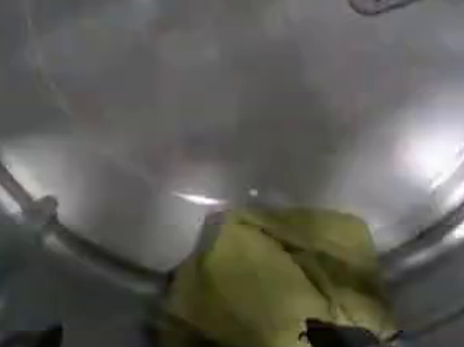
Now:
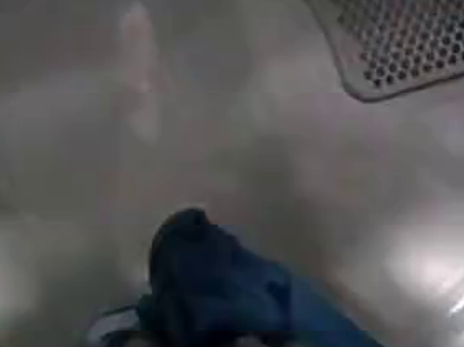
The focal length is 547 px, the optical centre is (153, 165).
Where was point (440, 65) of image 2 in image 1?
out of view
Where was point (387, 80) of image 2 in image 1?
out of view
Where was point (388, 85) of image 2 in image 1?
out of view
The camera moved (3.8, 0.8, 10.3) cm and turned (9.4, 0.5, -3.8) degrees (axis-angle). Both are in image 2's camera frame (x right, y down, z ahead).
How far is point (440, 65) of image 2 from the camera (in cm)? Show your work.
Same point in image 1: out of view, so can't triangulate
Depth ~ 42.0 cm
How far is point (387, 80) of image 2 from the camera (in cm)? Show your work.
Same point in image 1: out of view, so can't triangulate
Depth ~ 43.1 cm
